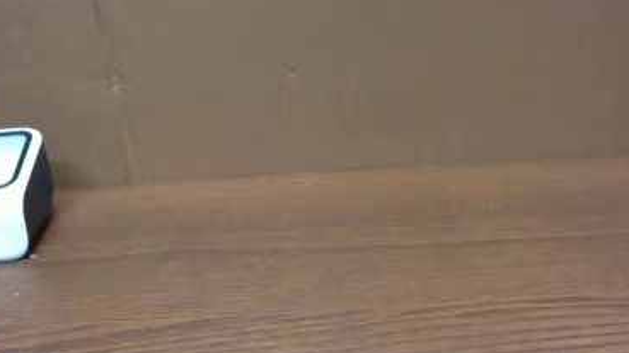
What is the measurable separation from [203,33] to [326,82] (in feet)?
0.455

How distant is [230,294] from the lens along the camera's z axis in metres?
0.426

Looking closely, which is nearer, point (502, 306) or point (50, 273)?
point (502, 306)

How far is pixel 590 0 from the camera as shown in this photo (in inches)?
22.94

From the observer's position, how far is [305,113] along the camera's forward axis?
2.005 feet

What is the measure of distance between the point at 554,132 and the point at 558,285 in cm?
26.6

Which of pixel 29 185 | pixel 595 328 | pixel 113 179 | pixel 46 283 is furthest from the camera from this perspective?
pixel 113 179

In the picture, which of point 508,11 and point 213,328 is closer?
point 213,328

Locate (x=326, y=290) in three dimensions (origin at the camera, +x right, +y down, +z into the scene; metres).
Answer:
(0.008, 0.088, 0.427)

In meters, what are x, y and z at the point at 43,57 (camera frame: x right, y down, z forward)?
(-0.287, -0.126, 0.567)

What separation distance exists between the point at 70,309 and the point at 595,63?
1.869 ft

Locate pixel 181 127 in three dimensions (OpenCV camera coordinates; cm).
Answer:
(-14.9, -5.5, 60.7)

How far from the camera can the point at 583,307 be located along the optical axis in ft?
1.314

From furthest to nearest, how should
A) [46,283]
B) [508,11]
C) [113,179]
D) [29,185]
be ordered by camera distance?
[113,179] > [508,11] > [29,185] > [46,283]

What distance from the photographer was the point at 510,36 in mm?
592

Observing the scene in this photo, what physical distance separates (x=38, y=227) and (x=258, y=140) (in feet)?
0.807

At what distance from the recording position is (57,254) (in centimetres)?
48.8

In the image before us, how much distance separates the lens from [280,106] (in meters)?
0.605

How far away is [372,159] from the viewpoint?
639 millimetres

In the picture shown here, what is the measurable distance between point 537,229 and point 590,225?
4.6 cm

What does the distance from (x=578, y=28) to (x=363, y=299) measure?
38.2 cm

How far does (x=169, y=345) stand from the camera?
0.373 metres

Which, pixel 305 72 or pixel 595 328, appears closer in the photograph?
pixel 595 328
